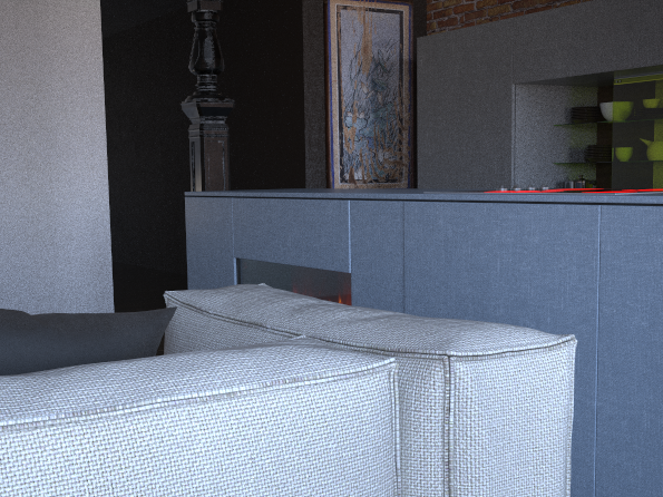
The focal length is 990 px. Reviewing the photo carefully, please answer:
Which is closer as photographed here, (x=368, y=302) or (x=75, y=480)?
(x=75, y=480)

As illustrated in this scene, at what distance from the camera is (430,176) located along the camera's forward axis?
263 inches

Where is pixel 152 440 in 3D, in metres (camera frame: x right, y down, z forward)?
(-0.22, 0.23, 1.17)

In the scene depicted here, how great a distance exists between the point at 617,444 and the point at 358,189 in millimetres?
1859

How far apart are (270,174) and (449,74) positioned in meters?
1.86

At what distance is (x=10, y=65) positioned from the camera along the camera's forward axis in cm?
612

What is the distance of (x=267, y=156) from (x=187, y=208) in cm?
334

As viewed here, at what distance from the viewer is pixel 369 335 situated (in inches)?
62.6

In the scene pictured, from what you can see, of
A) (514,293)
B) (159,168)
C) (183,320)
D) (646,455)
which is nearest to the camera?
(183,320)

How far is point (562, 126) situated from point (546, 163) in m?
0.26

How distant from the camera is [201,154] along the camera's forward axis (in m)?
4.73

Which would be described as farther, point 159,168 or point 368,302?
point 159,168

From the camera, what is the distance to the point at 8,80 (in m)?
6.12

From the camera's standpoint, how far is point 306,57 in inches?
285

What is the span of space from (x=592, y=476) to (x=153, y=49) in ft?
26.0

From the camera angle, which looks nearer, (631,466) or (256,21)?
(631,466)

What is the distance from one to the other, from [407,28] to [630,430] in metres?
5.68

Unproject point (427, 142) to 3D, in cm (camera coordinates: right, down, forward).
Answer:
(64, -71, 670)

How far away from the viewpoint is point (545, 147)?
20.1ft

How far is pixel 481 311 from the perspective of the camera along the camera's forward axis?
2.78 metres

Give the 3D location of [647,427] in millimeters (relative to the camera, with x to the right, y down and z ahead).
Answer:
(737, 417, 2304)

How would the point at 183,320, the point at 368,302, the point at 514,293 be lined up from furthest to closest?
the point at 368,302, the point at 514,293, the point at 183,320

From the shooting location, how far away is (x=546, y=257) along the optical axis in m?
2.56
